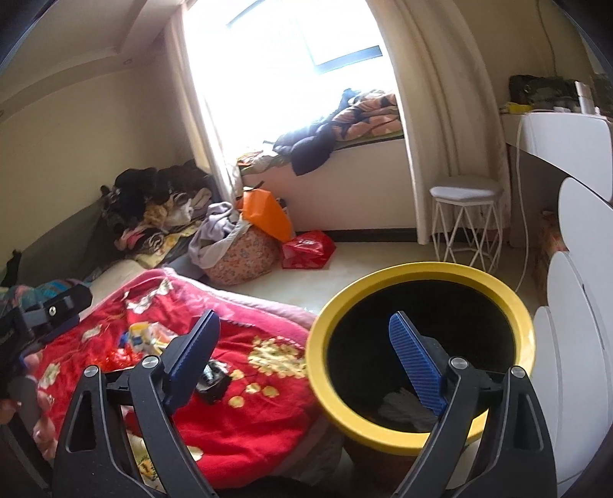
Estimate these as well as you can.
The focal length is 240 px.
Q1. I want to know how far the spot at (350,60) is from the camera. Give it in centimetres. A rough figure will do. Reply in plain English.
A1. Estimated at 151 cm.

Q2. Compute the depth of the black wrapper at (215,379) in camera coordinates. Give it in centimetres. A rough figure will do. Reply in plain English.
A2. The camera is 23 cm from the black wrapper at (215,379).

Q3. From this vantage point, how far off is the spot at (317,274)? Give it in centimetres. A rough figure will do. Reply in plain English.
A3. It's about 144 cm away.

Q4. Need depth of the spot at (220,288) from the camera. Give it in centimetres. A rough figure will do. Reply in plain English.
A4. 159 cm from the camera.

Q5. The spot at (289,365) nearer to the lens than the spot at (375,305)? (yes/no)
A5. Yes.

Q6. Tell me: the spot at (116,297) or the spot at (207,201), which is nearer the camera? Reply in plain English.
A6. The spot at (116,297), it seems.

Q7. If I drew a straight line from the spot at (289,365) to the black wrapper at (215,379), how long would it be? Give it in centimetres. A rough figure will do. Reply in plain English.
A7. It's about 10 cm.

